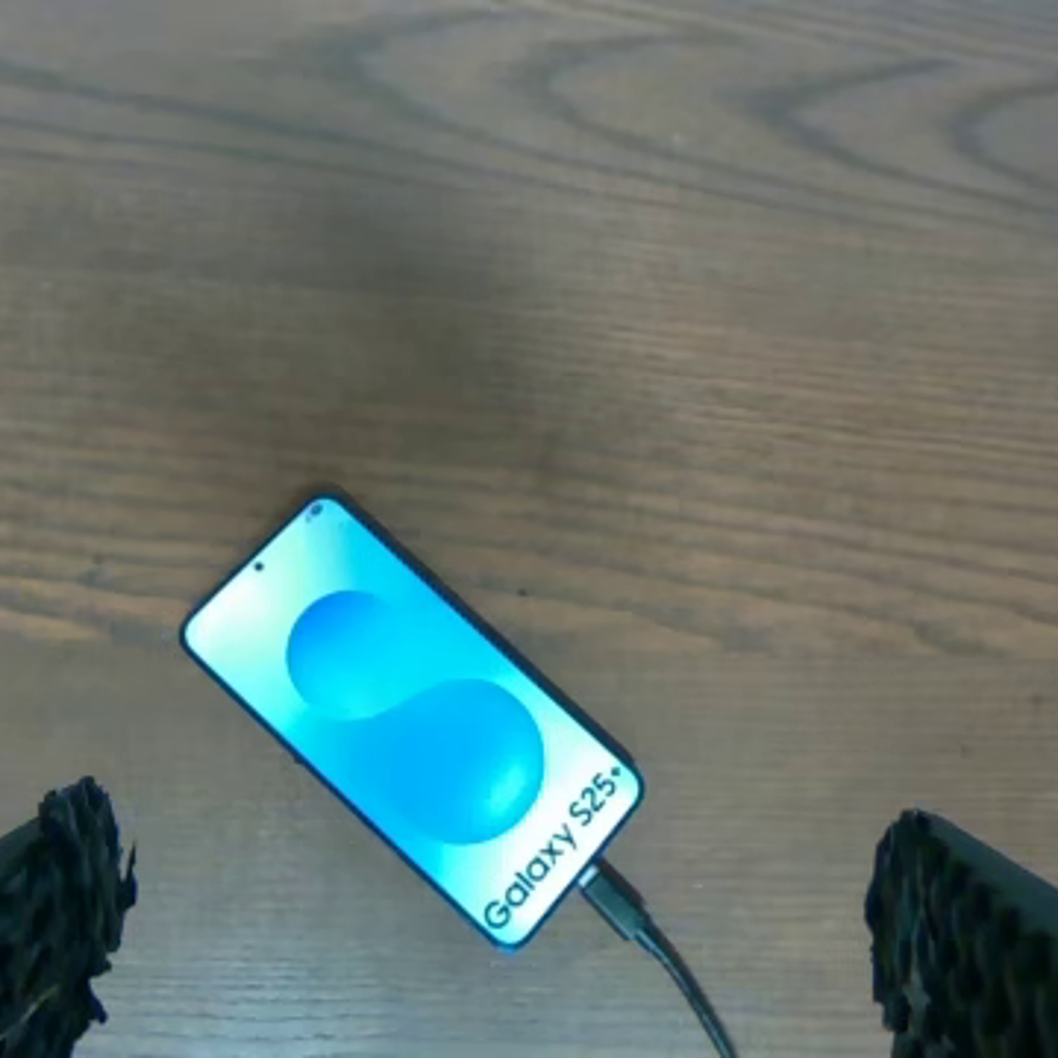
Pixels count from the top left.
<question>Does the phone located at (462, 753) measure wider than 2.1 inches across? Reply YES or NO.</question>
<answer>YES</answer>
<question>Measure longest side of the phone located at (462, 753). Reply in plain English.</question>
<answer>Approximately 6.1 inches.</answer>
